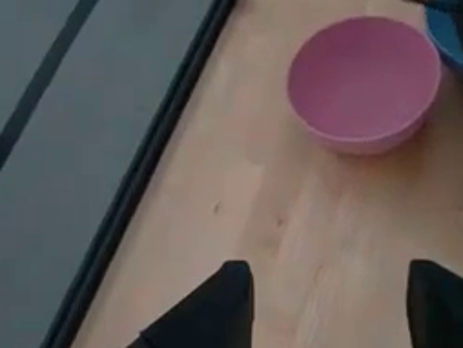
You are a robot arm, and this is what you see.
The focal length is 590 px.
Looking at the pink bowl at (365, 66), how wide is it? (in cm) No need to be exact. Something like 15 cm.
